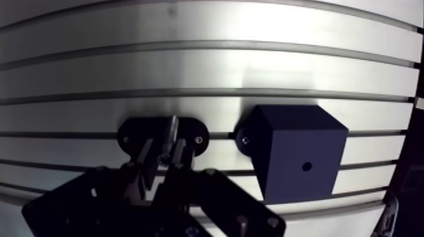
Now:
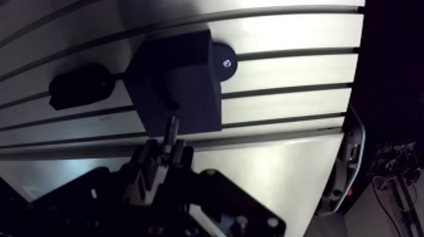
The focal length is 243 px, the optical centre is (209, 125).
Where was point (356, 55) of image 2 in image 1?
[404, 136]
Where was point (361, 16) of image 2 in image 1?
[411, 105]
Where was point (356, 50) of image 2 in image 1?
[404, 132]
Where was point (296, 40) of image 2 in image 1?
[369, 123]
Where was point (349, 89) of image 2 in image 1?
[394, 166]
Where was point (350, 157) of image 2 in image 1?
[385, 227]
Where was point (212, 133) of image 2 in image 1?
[281, 208]
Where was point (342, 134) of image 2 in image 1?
[383, 206]
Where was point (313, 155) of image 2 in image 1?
[357, 228]
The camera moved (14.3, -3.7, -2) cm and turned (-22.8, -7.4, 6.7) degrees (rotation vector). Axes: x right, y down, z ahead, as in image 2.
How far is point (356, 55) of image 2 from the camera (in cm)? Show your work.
In image 1: (404, 136)
Lens distortion: too large to triangulate
Depth ≈ 23.6 cm
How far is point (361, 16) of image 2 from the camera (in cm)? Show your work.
In image 1: (411, 105)
Lens distortion: too large to triangulate
Depth ≈ 20.1 cm
